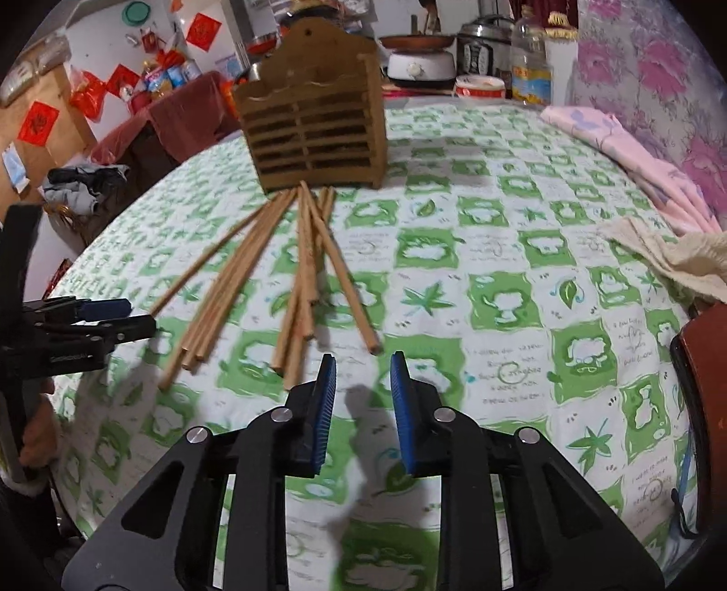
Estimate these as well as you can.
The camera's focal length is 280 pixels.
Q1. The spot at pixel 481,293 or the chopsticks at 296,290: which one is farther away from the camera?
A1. chopsticks at 296,290

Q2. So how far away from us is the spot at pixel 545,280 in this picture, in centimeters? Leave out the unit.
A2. 15.6

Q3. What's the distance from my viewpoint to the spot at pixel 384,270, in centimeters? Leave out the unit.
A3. 18.5

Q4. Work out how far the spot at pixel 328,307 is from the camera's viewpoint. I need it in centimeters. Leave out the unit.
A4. 17.3

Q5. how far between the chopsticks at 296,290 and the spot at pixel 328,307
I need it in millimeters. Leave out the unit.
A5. 29

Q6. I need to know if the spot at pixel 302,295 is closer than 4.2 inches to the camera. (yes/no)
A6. no

